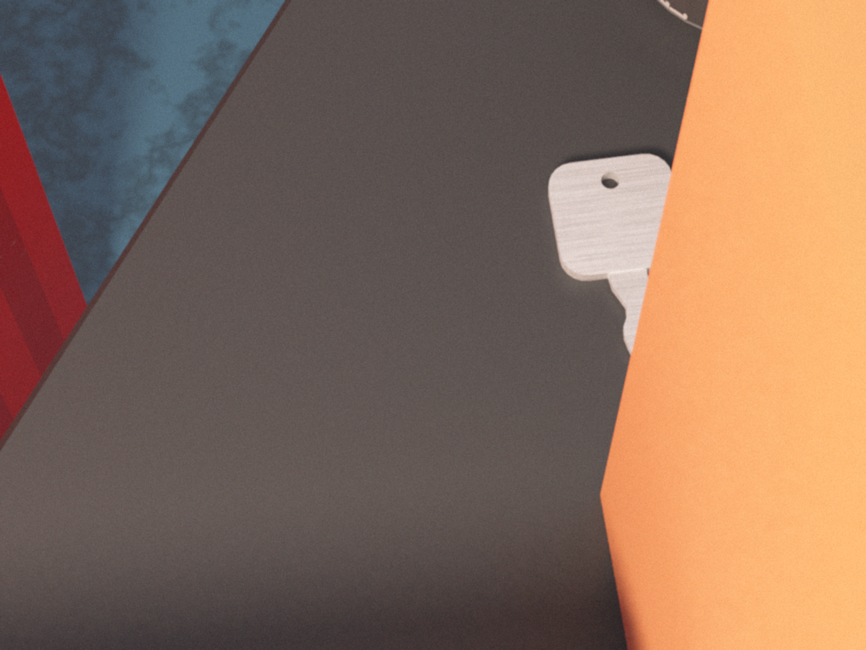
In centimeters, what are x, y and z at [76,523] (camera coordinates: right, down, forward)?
(-7.1, 4.0, 43.0)

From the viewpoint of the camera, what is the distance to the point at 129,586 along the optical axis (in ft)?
1.395

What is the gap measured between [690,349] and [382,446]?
0.142m

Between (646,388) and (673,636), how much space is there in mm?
42

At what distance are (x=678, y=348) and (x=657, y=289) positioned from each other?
1.5cm

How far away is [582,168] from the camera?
1.501ft

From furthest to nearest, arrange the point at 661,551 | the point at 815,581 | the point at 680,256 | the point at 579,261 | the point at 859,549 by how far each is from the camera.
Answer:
the point at 579,261 → the point at 661,551 → the point at 680,256 → the point at 815,581 → the point at 859,549

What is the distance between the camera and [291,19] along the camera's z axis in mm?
475

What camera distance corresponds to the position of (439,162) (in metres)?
0.462

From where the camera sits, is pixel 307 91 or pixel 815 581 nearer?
pixel 815 581

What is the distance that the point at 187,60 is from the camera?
1.400 m

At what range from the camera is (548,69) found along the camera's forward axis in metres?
0.470

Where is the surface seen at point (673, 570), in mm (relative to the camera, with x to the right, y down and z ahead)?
(39, 39, 348)

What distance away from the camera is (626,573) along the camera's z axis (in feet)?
1.336

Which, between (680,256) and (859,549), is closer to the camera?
(859,549)

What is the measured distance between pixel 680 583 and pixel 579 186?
0.134 meters

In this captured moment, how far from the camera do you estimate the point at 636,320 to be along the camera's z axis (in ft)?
1.458

